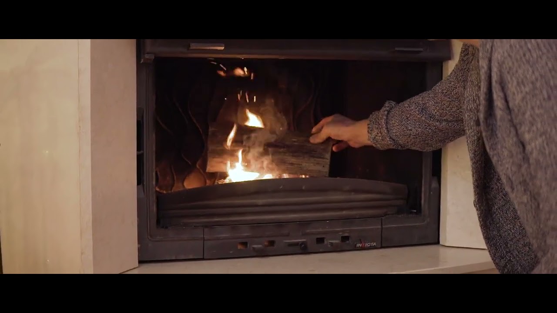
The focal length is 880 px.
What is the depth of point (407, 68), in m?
2.116
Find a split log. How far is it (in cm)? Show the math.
Location: (266, 150)
Endpoints: (208, 144), (329, 159)
Apparent size = sqrt((329 - 208)^2 + (159 - 144)^2) = 122 px
Real size: about 29.6 cm
Depth = focal length * real size / apparent size = 880 * 29.6 / 122 = 213.5 cm
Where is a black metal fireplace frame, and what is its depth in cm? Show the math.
Location: (310, 231)
Endpoints: (139, 166), (437, 151)
Apparent size = sqrt((437 - 139)^2 + (166 - 151)^2) = 298 px
Real size: about 66.6 cm
Depth = focal length * real size / apparent size = 880 * 66.6 / 298 = 196.7 cm
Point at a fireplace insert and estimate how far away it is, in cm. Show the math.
Location: (268, 154)
Endpoints: (137, 152), (440, 152)
Apparent size = 440 - 137 = 303 px
Real size: about 72.4 cm
Depth = focal length * real size / apparent size = 880 * 72.4 / 303 = 210.3 cm
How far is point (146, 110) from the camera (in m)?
1.898
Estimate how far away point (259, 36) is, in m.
1.874
